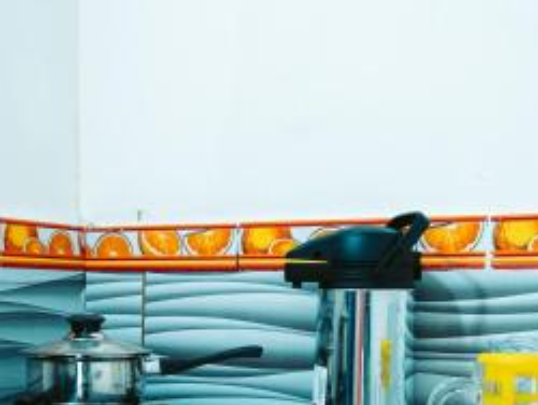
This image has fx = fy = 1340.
How far is the stainless steel thermos flask from me, looking through this camera (cm)? Reply in plain English. 162 cm.
From the camera, how far is the spot at [354, 354] (cm)? Reply in plain English. That's 162 cm.
distance from camera to the spot at [162, 57] (cm)? Reply in plain English. 204 cm.
If you stretched a string from the stainless steel thermos flask at [358, 358] straight to the black thermos lid at [360, 257], how long would it be (cm)? Reply in plain English. 12 cm
